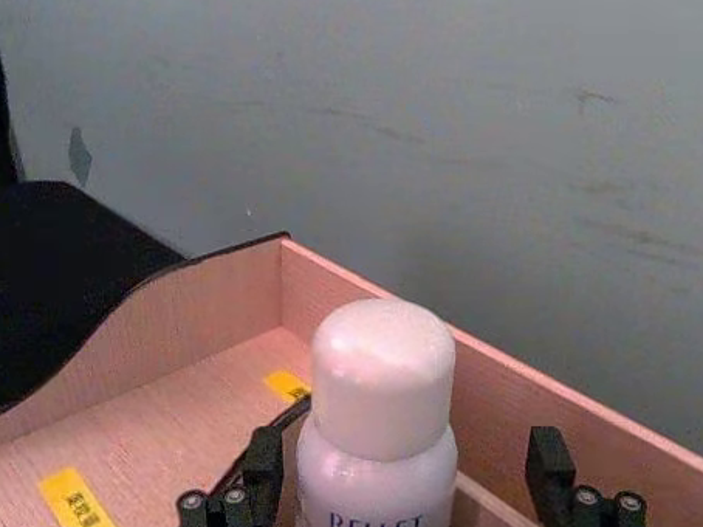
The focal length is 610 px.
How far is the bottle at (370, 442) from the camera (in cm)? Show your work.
Actual size ≈ 4.0 cm
Endpoints: (299, 441), (454, 444)
Size in the image = √((454 - 299)² + (444 - 441)²) = 155 px
Depth = focal length × actual size / size in the image = 610 × 4.0 / 155 = 15.7 cm
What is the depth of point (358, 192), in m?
0.410
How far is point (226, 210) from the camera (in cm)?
53.3
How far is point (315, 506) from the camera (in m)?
0.155
